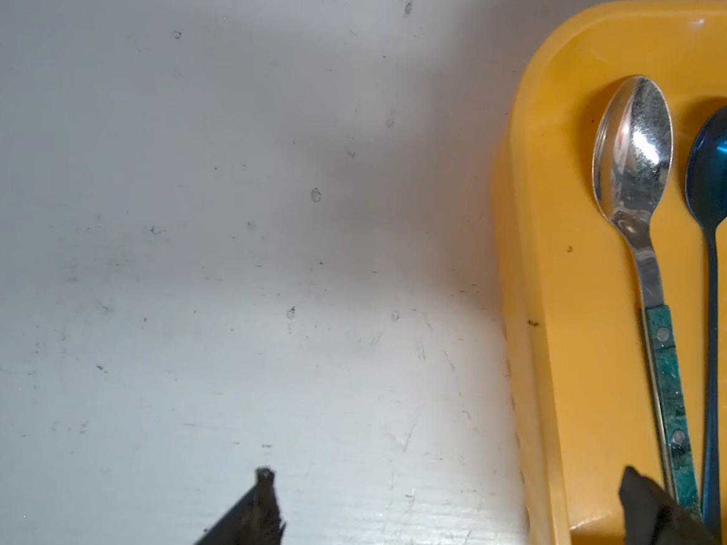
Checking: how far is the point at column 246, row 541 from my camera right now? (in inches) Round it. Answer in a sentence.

From where the picture was taken, the point at column 246, row 541 is about 3 inches away.

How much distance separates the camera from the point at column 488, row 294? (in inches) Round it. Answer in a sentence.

From where the picture was taken, the point at column 488, row 294 is about 7 inches away.

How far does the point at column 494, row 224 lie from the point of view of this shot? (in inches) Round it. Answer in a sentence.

Looking through the camera, the point at column 494, row 224 is about 7 inches away.

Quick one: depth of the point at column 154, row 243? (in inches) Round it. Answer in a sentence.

The z-distance from the camera to the point at column 154, row 243 is 8 inches.

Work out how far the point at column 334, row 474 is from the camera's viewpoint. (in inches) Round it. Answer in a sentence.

The point at column 334, row 474 has a depth from the camera of 7 inches.

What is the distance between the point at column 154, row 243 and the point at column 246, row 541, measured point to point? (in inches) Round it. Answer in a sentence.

In the real scene, the point at column 154, row 243 and the point at column 246, row 541 are separated by 5 inches, point to point.

